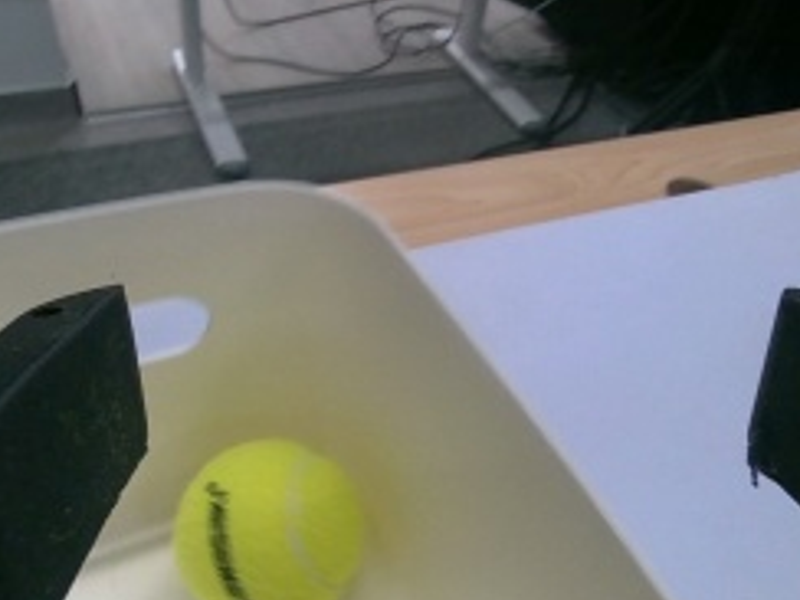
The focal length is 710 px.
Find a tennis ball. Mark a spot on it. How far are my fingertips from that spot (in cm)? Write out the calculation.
Where the fingertips would meet: pixel (434, 353), depth ~ 10.8 cm
Tennis ball: pixel (270, 522), depth ~ 23.7 cm
Ahead = object depth - fingertip depth = 23.7 - 10.8 = 12.9 cm
Right of the fingertips ~ -4.9 cm
Down from the fingertips ~ 5.1 cm
Straight-line distance = sqrt(ahead**2 + right**2 + down**2) = sqrt(12.9**2 + (-4.9)**2 + 5.1**2) = 14.7 cm
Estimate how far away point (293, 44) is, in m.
2.037
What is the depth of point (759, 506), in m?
0.338
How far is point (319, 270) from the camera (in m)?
0.231
